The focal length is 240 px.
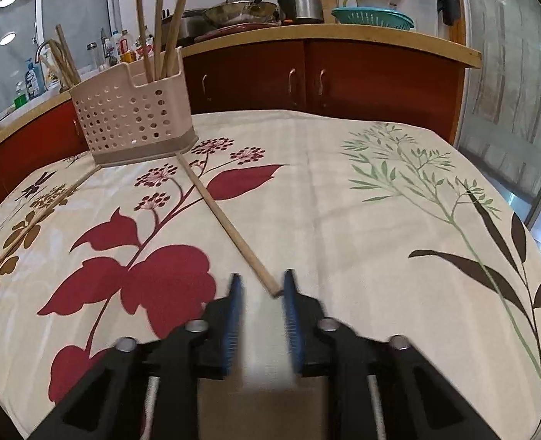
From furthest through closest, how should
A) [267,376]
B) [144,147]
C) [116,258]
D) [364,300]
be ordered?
[144,147], [116,258], [364,300], [267,376]

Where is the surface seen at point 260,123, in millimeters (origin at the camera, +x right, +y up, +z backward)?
(-14, 155, -359)

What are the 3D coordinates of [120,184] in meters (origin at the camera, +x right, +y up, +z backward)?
(-0.184, 0.045, -0.248)

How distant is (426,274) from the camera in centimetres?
12.8

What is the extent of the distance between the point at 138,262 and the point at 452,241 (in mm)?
241

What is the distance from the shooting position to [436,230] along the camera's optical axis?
0.156 metres

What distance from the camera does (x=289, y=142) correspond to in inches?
11.30

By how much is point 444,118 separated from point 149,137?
0.571 m

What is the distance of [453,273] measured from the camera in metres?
0.124

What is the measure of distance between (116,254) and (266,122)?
11.85 inches

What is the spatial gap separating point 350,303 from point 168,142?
283 millimetres

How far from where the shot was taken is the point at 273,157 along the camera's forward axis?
258mm

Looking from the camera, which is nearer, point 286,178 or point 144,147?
point 286,178

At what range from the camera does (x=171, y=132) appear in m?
0.274

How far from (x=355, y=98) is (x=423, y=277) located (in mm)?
499

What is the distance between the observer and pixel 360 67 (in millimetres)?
428

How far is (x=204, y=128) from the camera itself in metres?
0.367

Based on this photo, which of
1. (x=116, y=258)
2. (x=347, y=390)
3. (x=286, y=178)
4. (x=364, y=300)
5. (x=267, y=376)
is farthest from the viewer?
(x=286, y=178)

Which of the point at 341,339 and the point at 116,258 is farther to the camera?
the point at 116,258

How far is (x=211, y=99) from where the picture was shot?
0.739 m

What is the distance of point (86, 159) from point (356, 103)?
0.610 metres

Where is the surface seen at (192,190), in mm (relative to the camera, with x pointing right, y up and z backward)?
(-75, 29, -220)

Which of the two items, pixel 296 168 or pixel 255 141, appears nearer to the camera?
pixel 296 168
